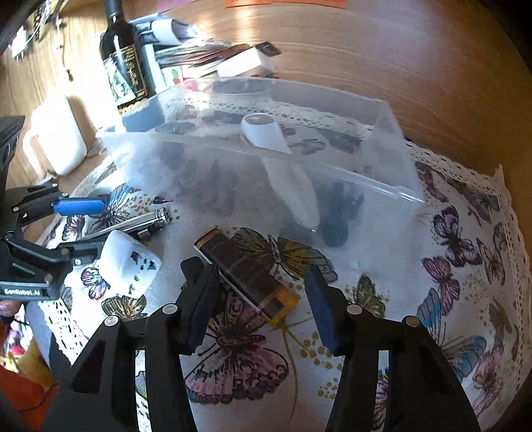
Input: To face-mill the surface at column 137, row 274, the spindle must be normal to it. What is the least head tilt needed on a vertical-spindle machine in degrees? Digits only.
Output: 83
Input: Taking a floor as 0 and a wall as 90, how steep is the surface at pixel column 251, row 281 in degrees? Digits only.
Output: 13
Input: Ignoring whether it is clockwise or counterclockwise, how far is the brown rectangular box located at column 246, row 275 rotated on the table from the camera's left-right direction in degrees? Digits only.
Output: 44
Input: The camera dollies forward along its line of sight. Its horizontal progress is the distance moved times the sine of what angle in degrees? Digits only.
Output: 39
